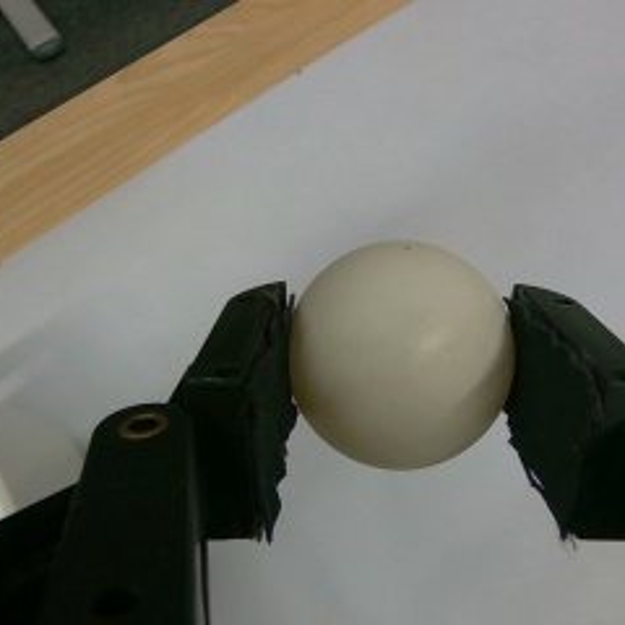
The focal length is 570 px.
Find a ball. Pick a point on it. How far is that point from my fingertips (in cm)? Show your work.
Where the fingertips would meet: pixel (394, 350), depth: about 11.4 cm
Ball: pixel (402, 345), depth: about 8.8 cm
Forward = object depth - fingertip depth = 8.8 - 11.4 = -2.6 cm
Right of the fingertips: about -0.1 cm
Down from the fingertips: about -0.2 cm
Distance = sqrt(forward^2 + right^2 + down^2) = sqrt((-2.6)^2 + (-0.1)^2 + (-0.2)^2) = 2.6 cm
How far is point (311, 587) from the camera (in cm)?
23.0
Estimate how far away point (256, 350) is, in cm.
8.2
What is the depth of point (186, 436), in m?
0.068
